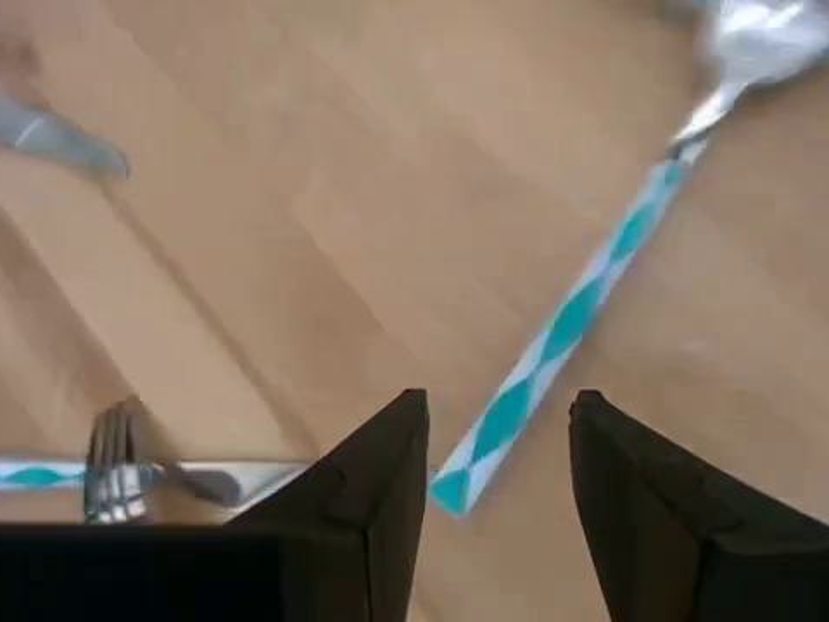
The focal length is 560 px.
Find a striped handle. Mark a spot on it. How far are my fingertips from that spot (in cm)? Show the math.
Where the fingertips would meet: at (500, 408), depth ≈ 10.9 cm
Striped handle: at (461, 481), depth ≈ 17.5 cm
Forward = object depth - fingertip depth = 17.5 - 10.9 = 6.6 cm
Right of the fingertips ≈ -0.6 cm
Down from the fingertips ≈ 3.4 cm
Distance = √(forward² + right² + down²) = √(6.6² + (-0.6)² + 3.4²) = 7.4 cm
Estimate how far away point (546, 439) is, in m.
0.176
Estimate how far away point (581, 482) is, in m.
0.096
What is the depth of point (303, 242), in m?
0.202
